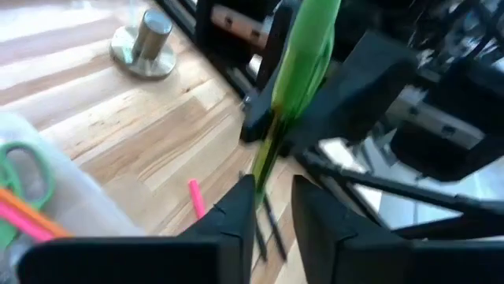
To approach the green-handled scissors near (22,177), should a gripper at the image's centre head right or left in the picture?
Answer: left
From the camera's view, does putting your hand on the right side of the green marker near (295,75) and pushing move the green marker near (295,75) toward the green-handled scissors near (22,177)?
Answer: yes
Sweeping upward from the bottom border of the picture, would the green-handled scissors near (22,177) be reached before the green marker near (295,75)?
Answer: yes
